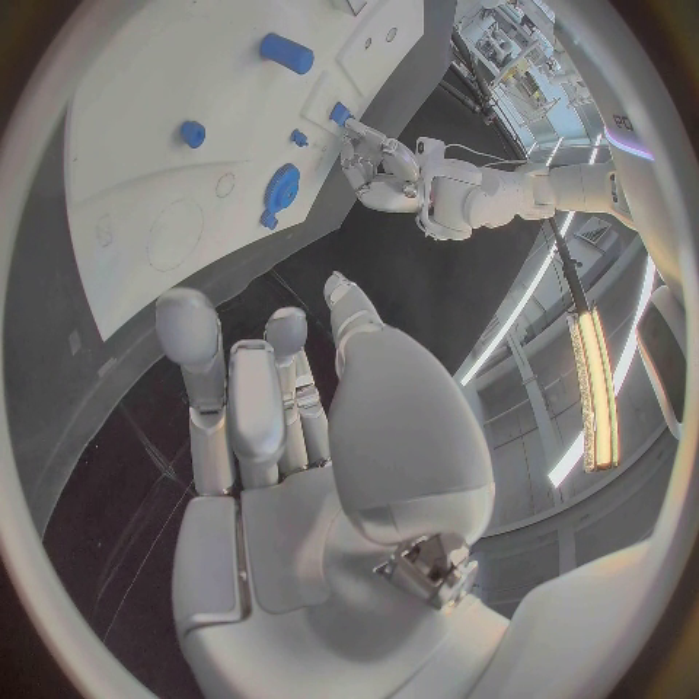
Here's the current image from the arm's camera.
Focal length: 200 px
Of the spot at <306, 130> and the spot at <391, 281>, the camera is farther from the spot at <391, 281>.
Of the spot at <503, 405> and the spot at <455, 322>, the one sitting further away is the spot at <503, 405>.
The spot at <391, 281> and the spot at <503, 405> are 101.3 in apart.
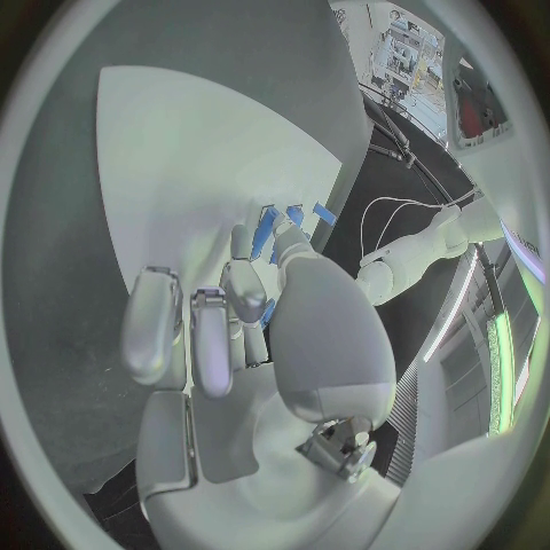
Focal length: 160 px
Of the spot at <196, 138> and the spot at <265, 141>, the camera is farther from the spot at <265, 141>.
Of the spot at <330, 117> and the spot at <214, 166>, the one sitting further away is the spot at <330, 117>.
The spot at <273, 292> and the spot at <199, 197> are 10.7 in apart.
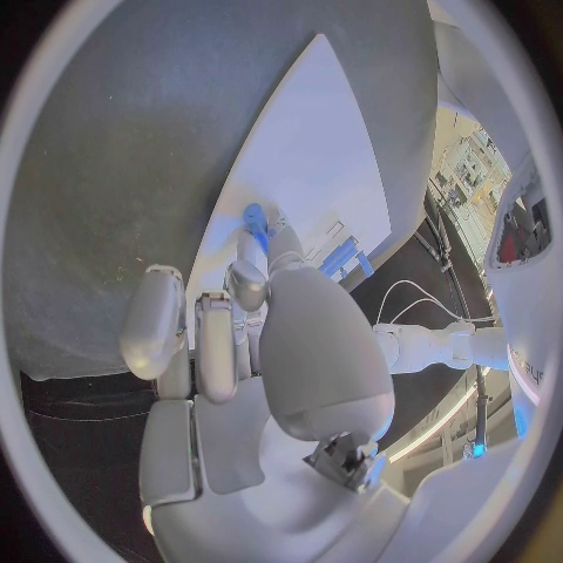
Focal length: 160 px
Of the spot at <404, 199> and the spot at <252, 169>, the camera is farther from the spot at <404, 199>.
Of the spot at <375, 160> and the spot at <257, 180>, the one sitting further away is the spot at <375, 160>.
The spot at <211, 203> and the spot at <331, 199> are 4.3 in apart.
